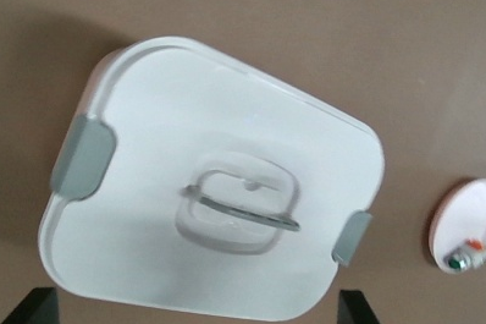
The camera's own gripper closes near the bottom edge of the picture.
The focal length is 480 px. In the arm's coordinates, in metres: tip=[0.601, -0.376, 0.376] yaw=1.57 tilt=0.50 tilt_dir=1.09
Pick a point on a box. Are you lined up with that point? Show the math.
Box: at (164, 241)
Where the gripper would land: (82, 138)
Offset right in the image ~ 0.060 m
Offset up in the image ~ -0.108 m
Image right, in the arm's axes = (cos(yaw), sin(yaw)) = (cos(1.57), sin(1.57)) = (0.001, 1.000)
Image up, in the arm's axes = (-sin(yaw), cos(yaw)) = (-1.000, 0.001)
Move = offset right * image right + offset up * image up = 0.060 * (0.001, 1.000) + (-0.108) * (-1.000, 0.001) = (0.108, 0.060) m
Target = tip + move = (0.601, -0.376) + (0.108, 0.060) = (0.709, -0.316) m
Length of the move = sqrt(0.108**2 + 0.060**2) = 0.124 m
Lined up (within 0.02 m)? 0.124 >= 0.02, so no
